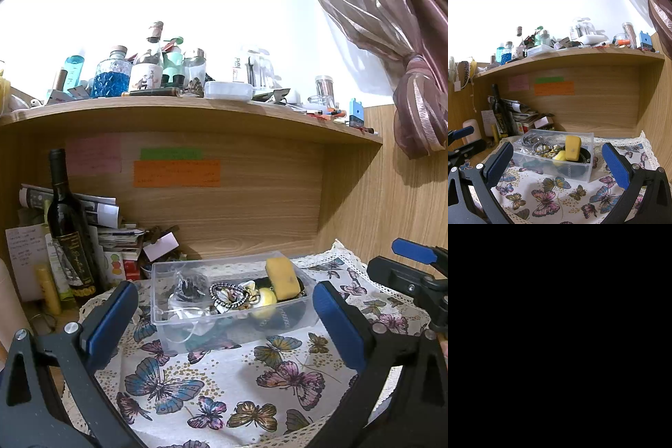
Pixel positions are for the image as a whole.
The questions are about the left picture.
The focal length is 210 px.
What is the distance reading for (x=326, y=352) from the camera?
0.25 meters

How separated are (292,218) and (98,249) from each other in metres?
0.50

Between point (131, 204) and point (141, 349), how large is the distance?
32.3 centimetres

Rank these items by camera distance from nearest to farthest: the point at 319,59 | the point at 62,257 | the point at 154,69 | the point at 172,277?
the point at 154,69, the point at 62,257, the point at 172,277, the point at 319,59

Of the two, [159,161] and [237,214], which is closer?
[159,161]

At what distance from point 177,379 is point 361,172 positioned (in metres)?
0.57

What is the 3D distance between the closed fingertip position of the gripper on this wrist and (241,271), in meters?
0.36

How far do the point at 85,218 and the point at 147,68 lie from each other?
25.9 centimetres

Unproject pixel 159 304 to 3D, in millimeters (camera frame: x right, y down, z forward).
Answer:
(-86, 108, 260)

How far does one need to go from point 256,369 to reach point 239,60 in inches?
23.80

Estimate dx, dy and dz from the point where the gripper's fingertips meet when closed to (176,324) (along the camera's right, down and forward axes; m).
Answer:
(-0.058, 0.087, 0.101)

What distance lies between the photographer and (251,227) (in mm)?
564

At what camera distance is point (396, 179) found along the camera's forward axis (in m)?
0.34

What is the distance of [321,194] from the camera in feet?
1.96

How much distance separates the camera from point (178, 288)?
0.869ft

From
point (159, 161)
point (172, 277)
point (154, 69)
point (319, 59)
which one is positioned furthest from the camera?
point (319, 59)

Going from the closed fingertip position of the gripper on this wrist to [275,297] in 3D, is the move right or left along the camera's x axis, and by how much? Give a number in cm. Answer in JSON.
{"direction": "right", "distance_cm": 7.6}

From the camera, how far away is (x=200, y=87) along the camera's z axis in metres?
0.29

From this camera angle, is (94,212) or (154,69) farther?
(94,212)

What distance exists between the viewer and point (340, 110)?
12.32 inches

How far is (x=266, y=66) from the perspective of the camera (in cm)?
41.9

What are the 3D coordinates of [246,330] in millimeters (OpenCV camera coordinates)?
(31, 151, 271)

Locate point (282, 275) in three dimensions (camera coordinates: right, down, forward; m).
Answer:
(0.089, 0.078, 0.306)

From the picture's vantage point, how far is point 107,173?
1.385 ft

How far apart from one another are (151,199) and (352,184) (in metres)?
0.51

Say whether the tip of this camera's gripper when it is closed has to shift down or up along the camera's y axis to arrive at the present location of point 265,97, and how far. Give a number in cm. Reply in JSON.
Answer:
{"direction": "up", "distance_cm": 23.0}

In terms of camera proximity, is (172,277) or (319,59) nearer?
(172,277)
